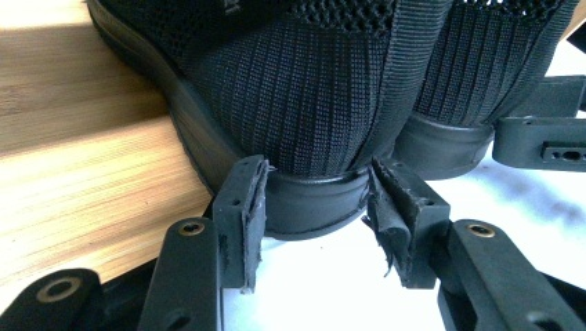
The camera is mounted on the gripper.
Measure point (x=284, y=18) to point (x=148, y=283), straight line. Taking depth into account, point (x=284, y=18) and point (x=148, y=283) are 8.2 cm apart.
Can you tell how far point (x=284, y=18) is from the camera? The range from the camera to point (x=284, y=18) is 9.1 cm.
Camera distance of point (x=390, y=174)? Along the camera's viewing axis, point (x=390, y=174) is 9.0 cm out.
What is the depth value of point (x=241, y=50)? Point (x=241, y=50) has a depth from the camera of 10.1 cm.
Hey, which is nearer the camera, point (x=148, y=283) or point (x=285, y=157)? When point (x=148, y=283) and point (x=285, y=157) are compared by distance to the camera, the closer is point (x=148, y=283).
Camera-to-point (x=434, y=128) range? Point (x=434, y=128) is at a depth of 14.1 cm.
So how far away from us is point (x=535, y=112) in this picture? Seen from the camera, point (x=535, y=112) lies at a depth of 16.8 cm.
I'd like to know the distance between point (x=241, y=50) and point (x=434, y=128). Straight-line distance, point (x=241, y=50) to point (x=434, y=128): 9.6 cm.
